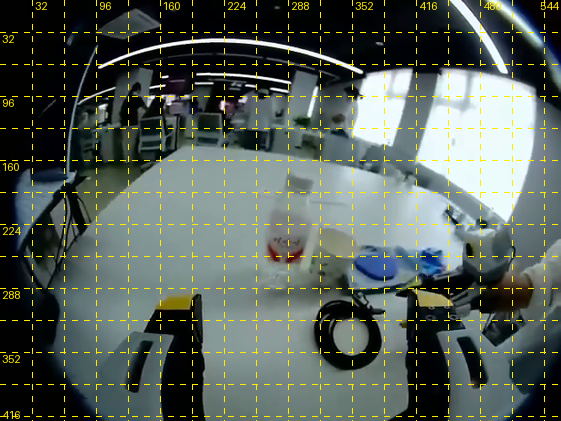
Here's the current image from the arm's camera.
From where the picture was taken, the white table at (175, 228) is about 12.9 inches away.
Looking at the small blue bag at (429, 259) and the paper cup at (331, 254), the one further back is the small blue bag.
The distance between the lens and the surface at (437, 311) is 2.5 inches.
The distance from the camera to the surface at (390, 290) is 12.4 inches.
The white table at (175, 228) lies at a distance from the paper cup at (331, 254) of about 12.3 inches.
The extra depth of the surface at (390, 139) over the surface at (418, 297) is 111.8 inches.
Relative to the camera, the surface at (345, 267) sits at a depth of 10.6 inches.
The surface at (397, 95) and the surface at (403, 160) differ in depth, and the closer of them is the surface at (403, 160).
